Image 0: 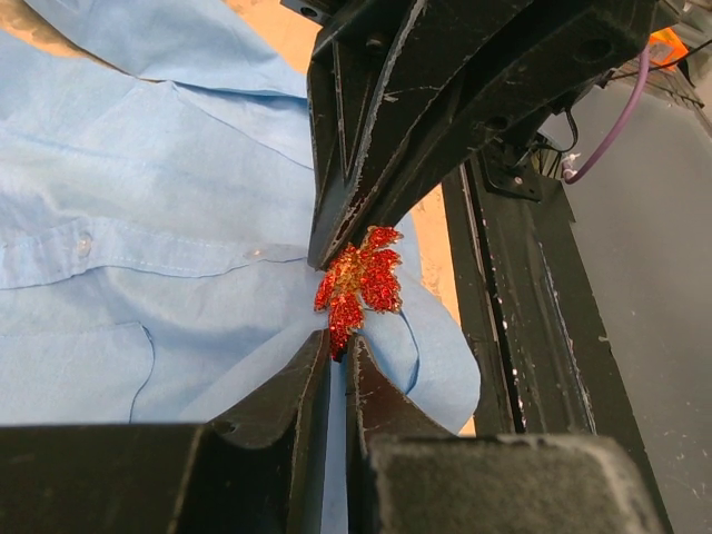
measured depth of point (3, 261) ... 0.248 m.
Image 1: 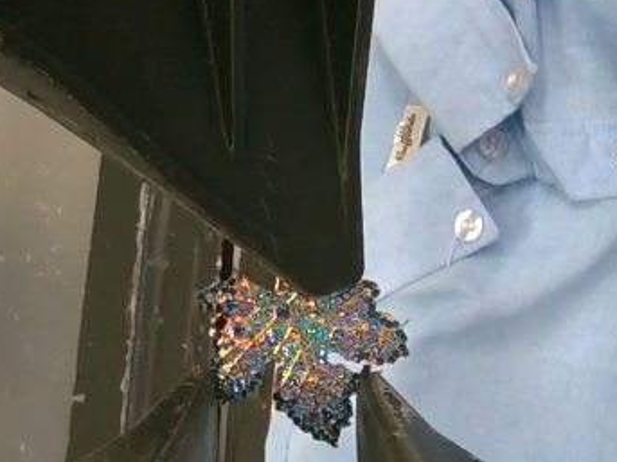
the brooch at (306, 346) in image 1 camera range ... 0.141 m.
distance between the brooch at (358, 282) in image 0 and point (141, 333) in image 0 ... 0.169 m.
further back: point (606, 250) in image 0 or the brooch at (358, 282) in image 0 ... Point (606, 250) in image 0.
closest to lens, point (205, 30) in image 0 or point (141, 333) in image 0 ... Point (141, 333) in image 0.
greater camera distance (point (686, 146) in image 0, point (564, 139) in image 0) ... Point (686, 146) in image 0.
